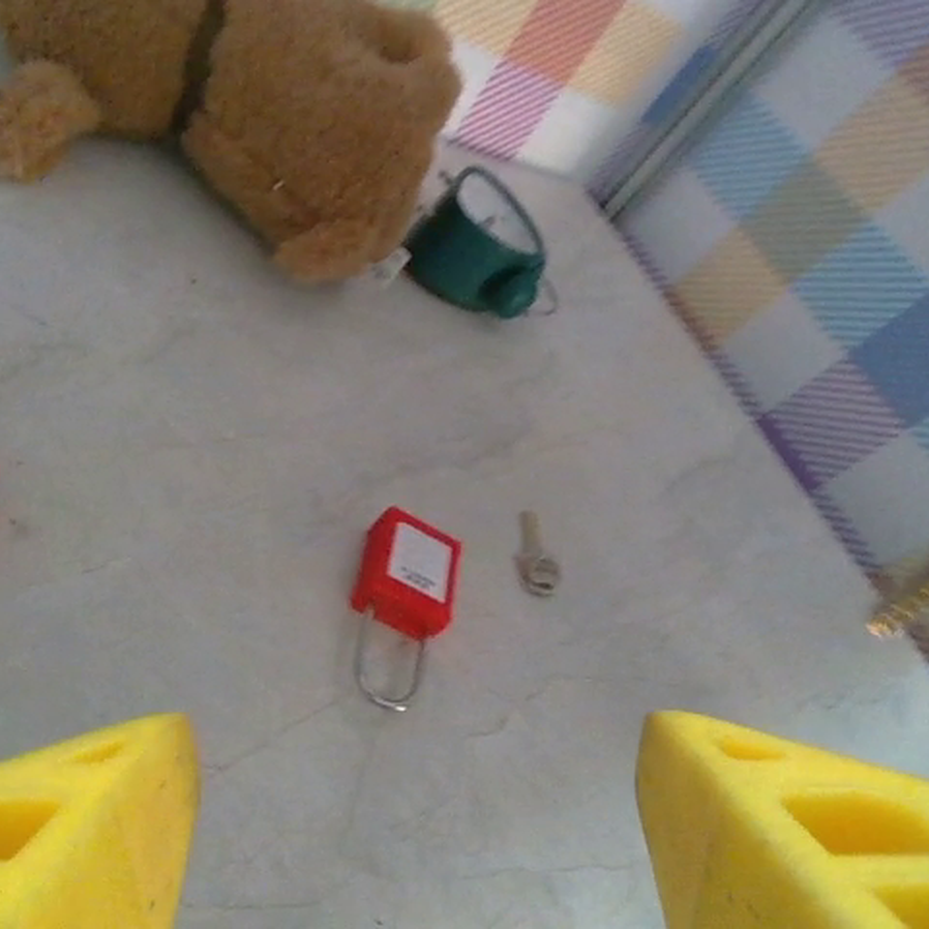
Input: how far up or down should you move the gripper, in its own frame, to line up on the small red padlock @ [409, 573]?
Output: 4.1in down
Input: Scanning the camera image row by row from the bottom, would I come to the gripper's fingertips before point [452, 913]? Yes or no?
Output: No
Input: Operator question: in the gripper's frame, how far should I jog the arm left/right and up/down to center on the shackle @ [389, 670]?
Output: 0.3in left and 5.3in down
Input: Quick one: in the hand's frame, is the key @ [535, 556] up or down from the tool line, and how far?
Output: 5.6in down
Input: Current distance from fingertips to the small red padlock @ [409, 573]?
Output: Approx. 8.7in
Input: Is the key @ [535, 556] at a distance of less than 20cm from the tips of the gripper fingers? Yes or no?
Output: No
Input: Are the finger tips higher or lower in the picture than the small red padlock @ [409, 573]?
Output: Lower
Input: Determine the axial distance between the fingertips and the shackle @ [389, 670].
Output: Approx. 6.7in
